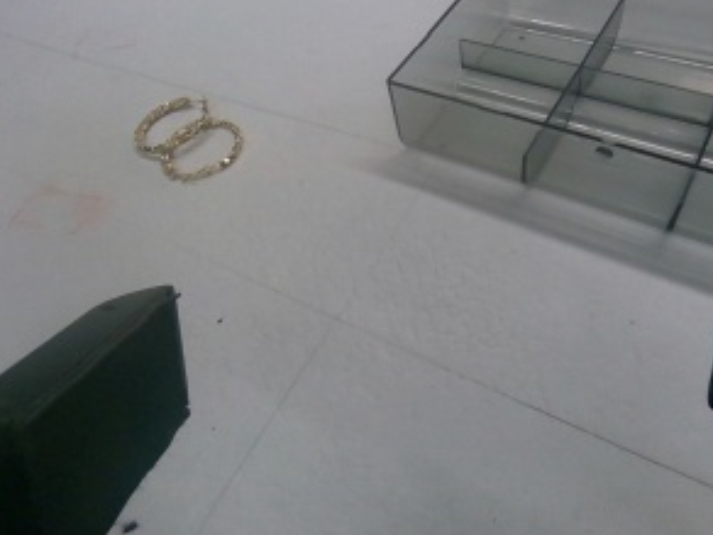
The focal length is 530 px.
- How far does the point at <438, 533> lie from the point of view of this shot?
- The depth is 16.2 cm.
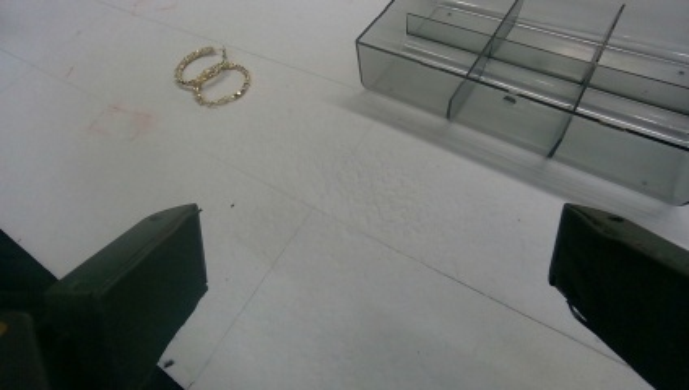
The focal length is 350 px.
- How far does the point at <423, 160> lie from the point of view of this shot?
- The depth is 20.9 cm.
